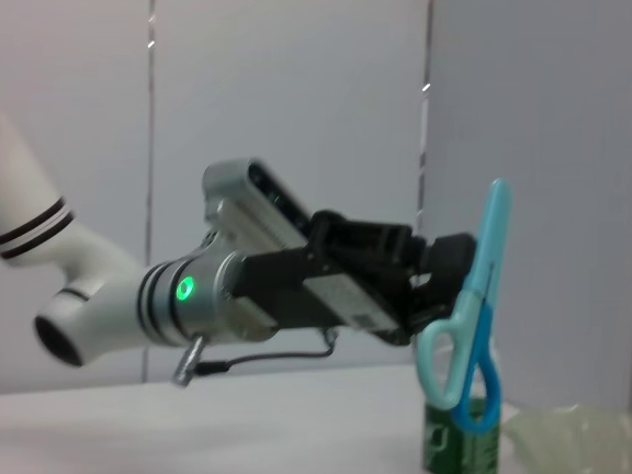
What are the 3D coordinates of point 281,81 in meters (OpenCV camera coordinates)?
(-0.047, -0.213, 0.914)

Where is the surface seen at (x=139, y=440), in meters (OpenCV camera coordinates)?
(-0.171, 0.198, 0.650)

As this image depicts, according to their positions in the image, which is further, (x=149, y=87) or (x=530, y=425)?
(x=149, y=87)

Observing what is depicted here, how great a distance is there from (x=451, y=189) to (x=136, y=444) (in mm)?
535

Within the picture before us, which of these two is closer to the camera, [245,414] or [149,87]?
[245,414]

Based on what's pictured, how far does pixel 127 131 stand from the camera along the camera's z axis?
851 millimetres

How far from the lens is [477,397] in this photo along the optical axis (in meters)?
0.502

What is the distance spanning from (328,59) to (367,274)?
24.43 inches

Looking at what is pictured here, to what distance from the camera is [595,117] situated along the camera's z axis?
697 mm

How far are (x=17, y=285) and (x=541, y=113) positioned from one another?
0.657 meters

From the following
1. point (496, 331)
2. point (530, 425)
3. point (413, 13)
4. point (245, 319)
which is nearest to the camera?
point (245, 319)

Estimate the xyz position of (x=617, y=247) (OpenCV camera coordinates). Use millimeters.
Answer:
(300, 10, 669)

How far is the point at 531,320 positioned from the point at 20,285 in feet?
2.020

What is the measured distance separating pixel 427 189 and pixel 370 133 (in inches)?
4.72

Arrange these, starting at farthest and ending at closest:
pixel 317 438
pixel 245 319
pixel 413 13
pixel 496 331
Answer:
pixel 413 13
pixel 496 331
pixel 317 438
pixel 245 319

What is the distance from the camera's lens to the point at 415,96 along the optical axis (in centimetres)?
98.6

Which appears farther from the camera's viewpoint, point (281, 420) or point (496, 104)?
point (496, 104)

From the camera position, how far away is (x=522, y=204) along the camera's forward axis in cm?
79.7

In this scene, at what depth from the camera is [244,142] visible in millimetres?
903

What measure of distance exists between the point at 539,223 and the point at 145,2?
1.821 feet

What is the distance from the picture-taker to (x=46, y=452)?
24.16 inches

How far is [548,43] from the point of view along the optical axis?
762mm

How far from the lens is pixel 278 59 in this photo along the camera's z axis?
2.988 feet
